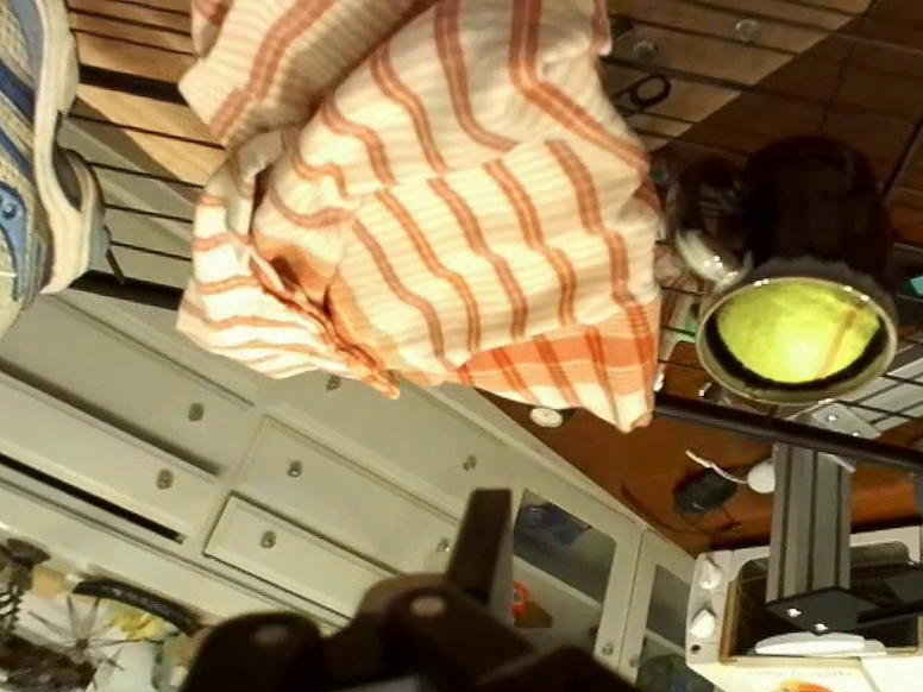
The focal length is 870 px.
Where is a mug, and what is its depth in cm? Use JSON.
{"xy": [779, 230], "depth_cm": 31.6}
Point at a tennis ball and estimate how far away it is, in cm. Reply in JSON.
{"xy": [795, 328], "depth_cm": 32.1}
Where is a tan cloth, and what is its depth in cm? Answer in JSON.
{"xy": [431, 212], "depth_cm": 39.7}
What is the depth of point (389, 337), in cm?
49.2
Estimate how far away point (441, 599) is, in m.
0.117
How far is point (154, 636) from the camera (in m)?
1.929
